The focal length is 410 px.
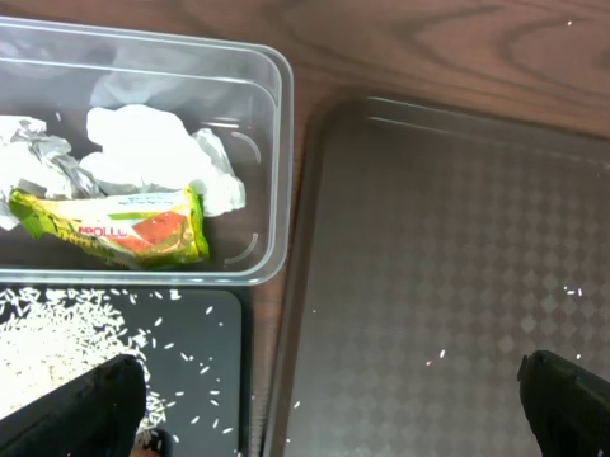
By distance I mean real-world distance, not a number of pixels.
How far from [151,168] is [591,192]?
356 mm

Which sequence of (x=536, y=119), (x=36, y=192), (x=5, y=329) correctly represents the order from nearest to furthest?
(x=36, y=192), (x=5, y=329), (x=536, y=119)

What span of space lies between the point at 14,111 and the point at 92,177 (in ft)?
0.300

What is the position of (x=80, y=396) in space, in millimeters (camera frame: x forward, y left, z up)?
(75, 40, -30)

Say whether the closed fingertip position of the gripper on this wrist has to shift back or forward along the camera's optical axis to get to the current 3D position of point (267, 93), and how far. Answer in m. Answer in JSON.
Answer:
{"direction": "forward", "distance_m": 0.161}

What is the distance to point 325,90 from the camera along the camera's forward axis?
13.21 inches

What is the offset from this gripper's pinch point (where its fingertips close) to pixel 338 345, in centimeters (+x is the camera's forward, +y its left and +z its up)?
(21.0, -2.0, -5.3)

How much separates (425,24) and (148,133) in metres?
0.248

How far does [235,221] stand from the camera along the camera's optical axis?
311mm

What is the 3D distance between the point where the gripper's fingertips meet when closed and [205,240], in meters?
0.206

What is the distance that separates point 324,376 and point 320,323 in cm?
3.8

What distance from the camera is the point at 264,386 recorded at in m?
0.298

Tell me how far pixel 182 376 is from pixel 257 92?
199 millimetres

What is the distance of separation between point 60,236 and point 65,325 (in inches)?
2.46

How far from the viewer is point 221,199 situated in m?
0.281

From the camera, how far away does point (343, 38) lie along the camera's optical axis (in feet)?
1.127

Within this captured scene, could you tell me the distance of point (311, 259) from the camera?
31.3 centimetres

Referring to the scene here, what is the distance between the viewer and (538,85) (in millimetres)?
353

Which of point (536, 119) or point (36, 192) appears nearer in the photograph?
point (36, 192)

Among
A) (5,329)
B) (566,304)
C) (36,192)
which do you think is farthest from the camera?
(566,304)

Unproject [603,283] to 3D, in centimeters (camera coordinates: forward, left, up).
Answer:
(33.0, -25.1, -4.7)

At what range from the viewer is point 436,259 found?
32.1cm

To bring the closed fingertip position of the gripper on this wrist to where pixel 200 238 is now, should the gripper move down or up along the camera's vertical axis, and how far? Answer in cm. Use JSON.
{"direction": "up", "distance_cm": 2.7}

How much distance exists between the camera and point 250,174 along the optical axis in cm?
31.7

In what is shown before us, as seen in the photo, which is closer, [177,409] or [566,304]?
[177,409]

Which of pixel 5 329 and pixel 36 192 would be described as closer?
pixel 36 192

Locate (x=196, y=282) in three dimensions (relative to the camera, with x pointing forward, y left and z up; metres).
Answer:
(0.219, 0.056, -0.028)
